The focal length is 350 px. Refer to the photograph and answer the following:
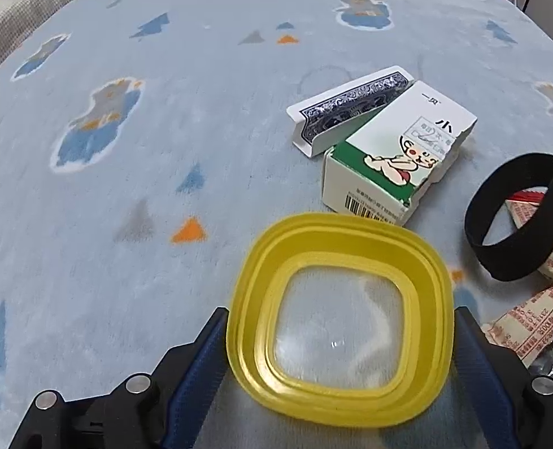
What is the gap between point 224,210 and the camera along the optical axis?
0.153 metres

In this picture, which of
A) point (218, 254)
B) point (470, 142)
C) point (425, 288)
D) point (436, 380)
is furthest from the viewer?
point (470, 142)

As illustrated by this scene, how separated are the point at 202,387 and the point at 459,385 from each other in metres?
0.089

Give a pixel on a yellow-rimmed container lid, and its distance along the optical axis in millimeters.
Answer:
[431,300], 111 millimeters

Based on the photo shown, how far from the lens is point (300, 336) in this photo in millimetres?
120

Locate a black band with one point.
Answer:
(510, 269)

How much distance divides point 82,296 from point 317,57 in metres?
0.205

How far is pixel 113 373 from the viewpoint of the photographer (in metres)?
0.115

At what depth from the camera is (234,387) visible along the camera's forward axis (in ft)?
0.365

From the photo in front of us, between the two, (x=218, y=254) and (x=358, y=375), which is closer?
(x=358, y=375)

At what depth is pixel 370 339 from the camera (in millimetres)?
117

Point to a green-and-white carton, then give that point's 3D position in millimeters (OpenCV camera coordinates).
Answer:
(397, 164), at (46, -23, 126)

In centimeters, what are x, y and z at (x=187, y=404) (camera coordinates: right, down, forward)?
(-2.4, 4.4, 7.7)

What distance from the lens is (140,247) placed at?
145 mm

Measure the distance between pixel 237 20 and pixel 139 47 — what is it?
0.289 ft

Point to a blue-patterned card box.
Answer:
(352, 108)

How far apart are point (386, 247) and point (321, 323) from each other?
0.037 meters

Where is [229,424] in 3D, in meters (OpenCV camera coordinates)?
(-0.019, 0.067, 0.104)

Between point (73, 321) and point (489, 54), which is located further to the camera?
point (489, 54)

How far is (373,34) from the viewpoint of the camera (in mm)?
246

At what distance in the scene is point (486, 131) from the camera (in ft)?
0.580
